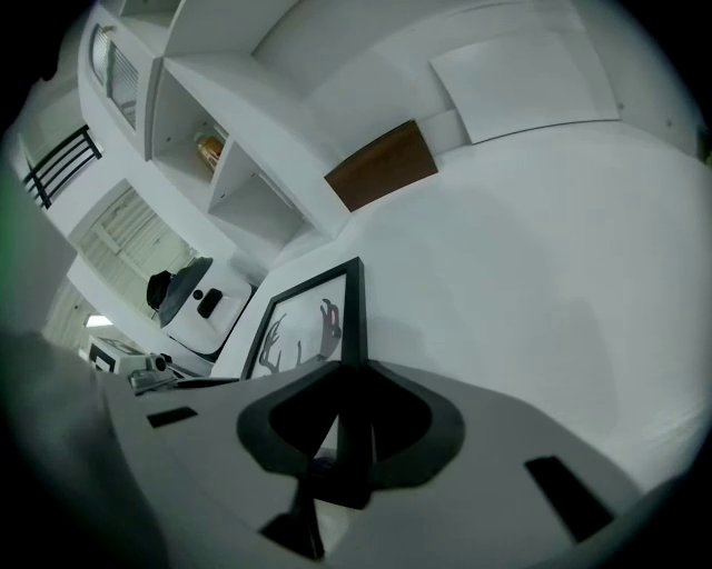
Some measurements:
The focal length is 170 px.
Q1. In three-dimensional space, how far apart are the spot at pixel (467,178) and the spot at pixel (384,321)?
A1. I get 22.7 centimeters.

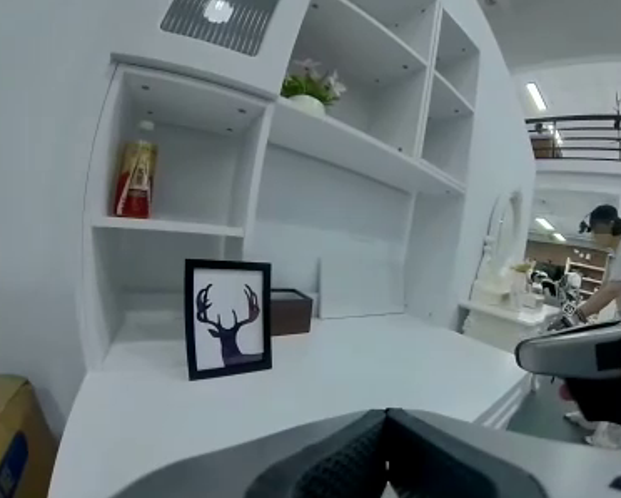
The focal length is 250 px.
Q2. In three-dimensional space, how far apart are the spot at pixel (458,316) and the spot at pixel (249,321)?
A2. I get 135.8 centimeters.

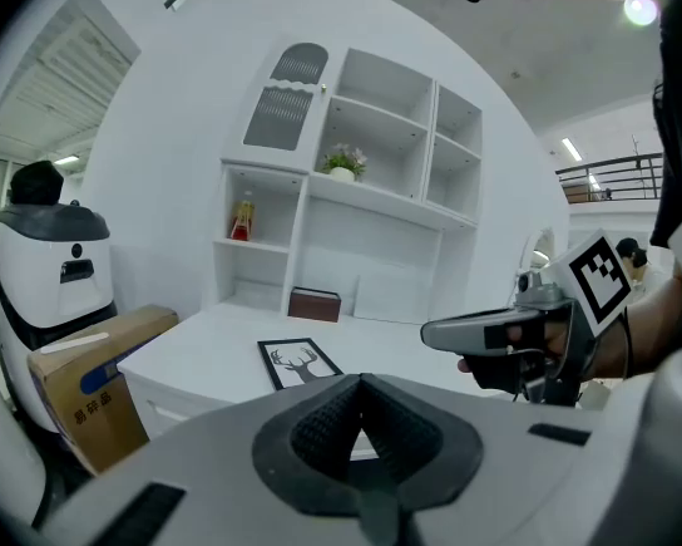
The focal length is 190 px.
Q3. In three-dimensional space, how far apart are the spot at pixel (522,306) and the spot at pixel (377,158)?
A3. I get 90.0 centimeters.

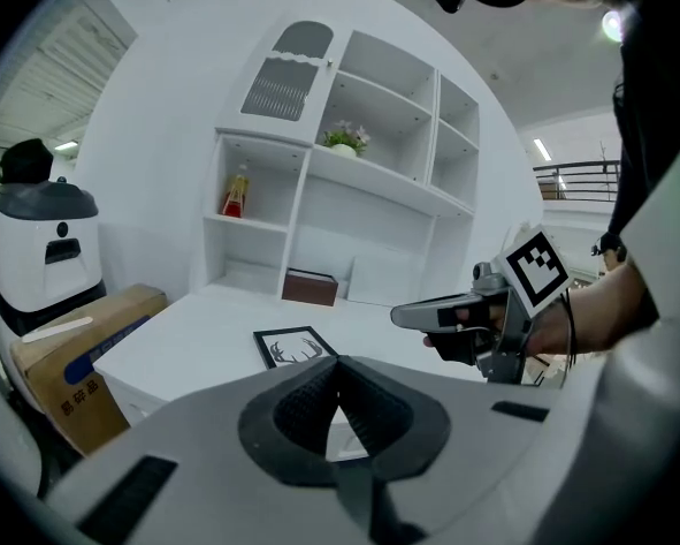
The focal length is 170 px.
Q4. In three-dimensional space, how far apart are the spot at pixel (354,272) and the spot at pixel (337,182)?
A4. I get 41.1 centimeters.

